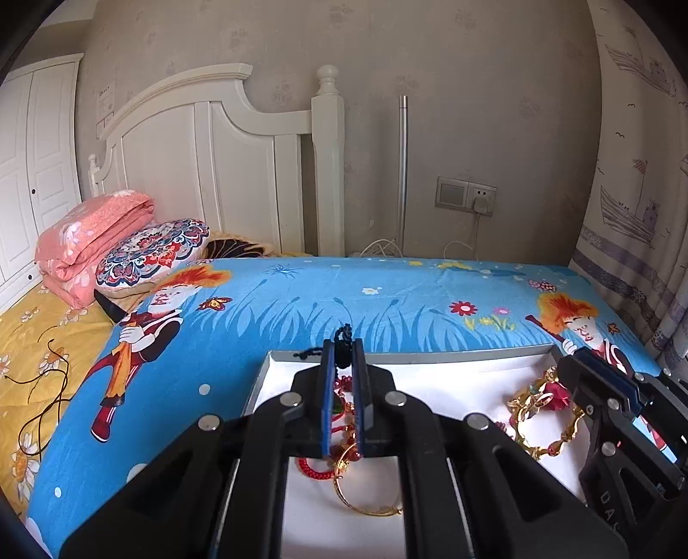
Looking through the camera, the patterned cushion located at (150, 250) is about 527 millimeters away.
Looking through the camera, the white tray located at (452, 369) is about 221 millimeters away.
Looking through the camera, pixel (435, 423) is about 63 millimeters away.
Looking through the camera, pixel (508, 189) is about 618 millimeters away.
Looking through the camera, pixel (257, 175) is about 741 millimeters away.
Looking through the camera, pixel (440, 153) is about 628 millimeters away.
